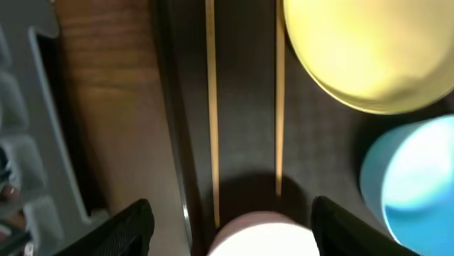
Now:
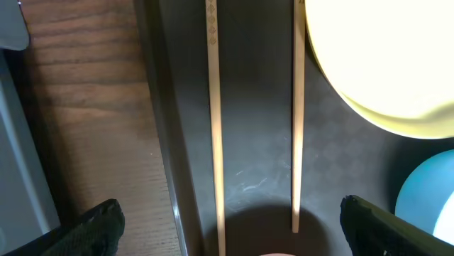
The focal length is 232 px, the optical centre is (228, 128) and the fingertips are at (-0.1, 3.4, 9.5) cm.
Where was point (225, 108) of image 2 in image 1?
[221, 92]
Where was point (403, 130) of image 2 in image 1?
[364, 107]
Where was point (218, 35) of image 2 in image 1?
[214, 28]
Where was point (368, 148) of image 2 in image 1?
[337, 123]
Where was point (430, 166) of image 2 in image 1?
[383, 140]
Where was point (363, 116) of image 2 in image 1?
[332, 96]
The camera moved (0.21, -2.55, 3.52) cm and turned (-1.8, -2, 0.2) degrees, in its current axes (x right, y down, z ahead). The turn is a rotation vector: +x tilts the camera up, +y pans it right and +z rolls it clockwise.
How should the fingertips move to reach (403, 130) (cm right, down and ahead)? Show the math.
In image 1: (364, 107)
Lens distortion: small
With the camera's turn undone = (364, 107) rotated by (1.8, 2, -0.2) degrees = (376, 99)
Disparity in y = 99 − 130 = -31 px
Pixels from centre = 99 − 128 = -29 px
Depth = (focal length × move down − pixels from centre × move ahead) / disparity = (232 × (-2.55) − (-29) × 3.52) / (-31) = (-591.6 − (-102.08)) / (-31) = -489.52 / (-31) = 15.8 cm
Right of the camera ≈ 12.1 cm
Down from the camera ≈ 0.1 cm
From the fingertips = (right, down, depth) − fingertips = (12.1, 0.1, 15.8) − (-0.1, 3.4, 9.5) = (12.2, -3.3, 6.3) cm
Between the fingers? no
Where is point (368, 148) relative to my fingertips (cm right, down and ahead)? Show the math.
In image 1: (337, 123)
Lens distortion: small
With the camera's turn undone = (337, 123) rotated by (1.8, 2, -0.2) degrees = (347, 115)
Disparity in y = 115 − 148 = -33 px
Pixels from centre = 115 − 128 = -13 px
Depth = (focal length × move down − pixels from centre × move ahead) / disparity = (232 × (-2.55) − (-13) × 3.52) / (-33) = (-591.6 − (-45.76)) / (-33) = -545.84 / (-33) = 16.5 cm
Right of the camera = (x − centre x) × depth / focal length = (368 − 228) × 16.5 / 232 = 10.0 cm
Down from the camera = (y − centre y) × depth / focal length = (148 − 128) × 16.5 / 232 = 1.4 cm
From the fingertips = (right, down, depth) − fingertips = (10.0, 1.4, 16.5) − (-0.1, 3.4, 9.5) = (10.1, -2.0, 7.0) cm
Between the fingers? no
